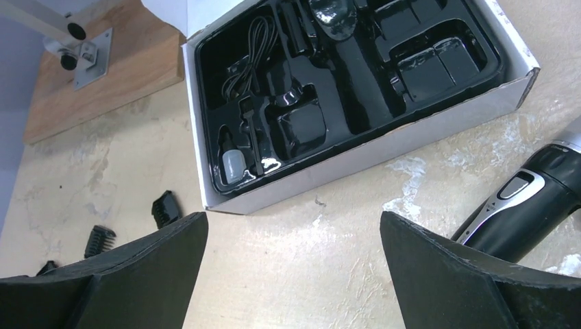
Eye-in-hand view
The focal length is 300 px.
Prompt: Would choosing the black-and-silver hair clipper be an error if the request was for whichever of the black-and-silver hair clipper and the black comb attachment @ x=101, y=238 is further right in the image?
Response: no

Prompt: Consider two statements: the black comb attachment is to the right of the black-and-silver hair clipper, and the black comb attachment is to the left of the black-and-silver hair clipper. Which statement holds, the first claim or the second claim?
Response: the second claim

